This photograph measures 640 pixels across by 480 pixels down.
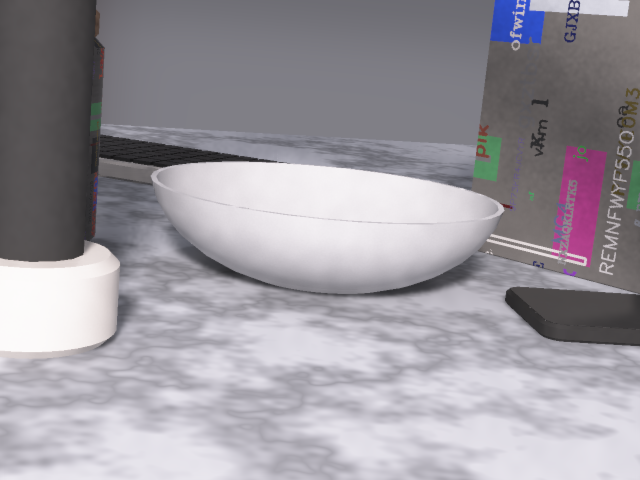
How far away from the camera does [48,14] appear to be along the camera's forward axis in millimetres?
375

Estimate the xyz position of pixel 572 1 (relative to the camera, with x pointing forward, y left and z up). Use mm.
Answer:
(611, -149, 141)

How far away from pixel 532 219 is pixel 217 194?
195mm

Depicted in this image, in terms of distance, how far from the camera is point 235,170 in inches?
24.81

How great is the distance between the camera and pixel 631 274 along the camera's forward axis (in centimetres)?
59.7

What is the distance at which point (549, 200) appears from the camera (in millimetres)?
632

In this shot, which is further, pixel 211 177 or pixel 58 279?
pixel 211 177

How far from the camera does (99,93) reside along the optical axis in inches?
22.07

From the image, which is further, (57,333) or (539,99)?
(539,99)

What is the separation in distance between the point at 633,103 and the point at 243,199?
0.234 meters

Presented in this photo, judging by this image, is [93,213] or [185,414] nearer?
[185,414]

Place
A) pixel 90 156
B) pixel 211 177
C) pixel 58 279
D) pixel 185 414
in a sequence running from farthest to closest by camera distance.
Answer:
pixel 211 177 > pixel 90 156 > pixel 58 279 > pixel 185 414

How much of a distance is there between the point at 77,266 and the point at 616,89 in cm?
34.5

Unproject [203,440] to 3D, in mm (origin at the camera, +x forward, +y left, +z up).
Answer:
(329, 37, -64)

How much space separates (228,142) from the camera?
115.1 centimetres

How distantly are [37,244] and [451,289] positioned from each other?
0.248 meters

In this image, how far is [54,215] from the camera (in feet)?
1.286

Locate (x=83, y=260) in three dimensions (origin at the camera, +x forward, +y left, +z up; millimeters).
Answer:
(402, 92, -8)

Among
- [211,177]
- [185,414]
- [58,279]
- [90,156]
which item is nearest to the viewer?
[185,414]

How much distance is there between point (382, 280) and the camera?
50.3 cm

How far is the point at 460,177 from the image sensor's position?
1.040 m

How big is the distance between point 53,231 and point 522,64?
1.148 feet

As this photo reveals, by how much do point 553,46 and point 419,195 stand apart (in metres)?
0.120
